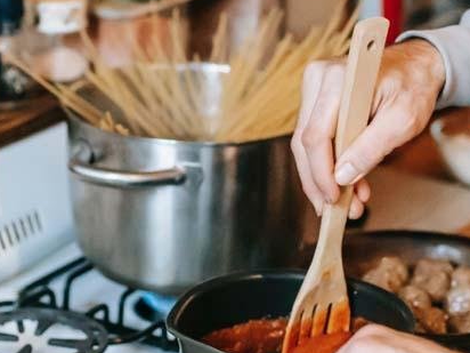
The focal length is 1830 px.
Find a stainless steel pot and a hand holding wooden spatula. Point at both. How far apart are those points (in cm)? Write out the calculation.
Stainless steel pot: pixel (185, 203), depth ~ 165.7 cm
Hand holding wooden spatula: pixel (326, 261), depth ~ 155.4 cm
Gap in the image plane ~ 13.6 cm
Depth gap = 165.7 - 155.4 = 10.3 cm
Straight-line distance = sqrt(gap in the image plane**2 + depth gap**2) = sqrt(13.6**2 + 10.3**2) = 17.1 cm
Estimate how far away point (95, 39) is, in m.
1.936
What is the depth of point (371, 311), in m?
1.601
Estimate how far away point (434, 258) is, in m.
1.797
